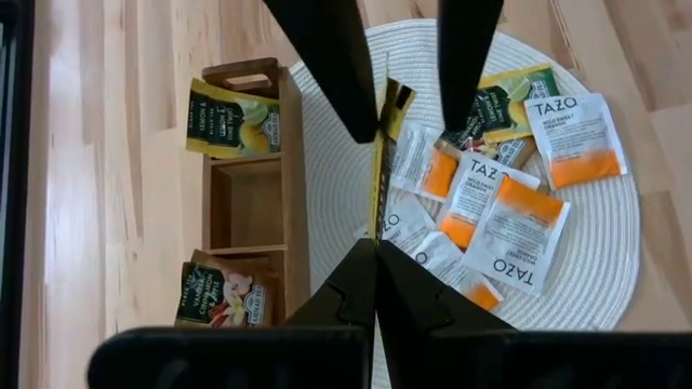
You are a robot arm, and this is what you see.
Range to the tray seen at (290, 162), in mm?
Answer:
298
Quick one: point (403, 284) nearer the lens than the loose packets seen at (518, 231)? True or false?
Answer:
True
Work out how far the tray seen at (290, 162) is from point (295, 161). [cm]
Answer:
1.3
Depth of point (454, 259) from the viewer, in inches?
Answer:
11.5
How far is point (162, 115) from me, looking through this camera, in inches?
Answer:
15.1
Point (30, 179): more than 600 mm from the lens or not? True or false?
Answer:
False
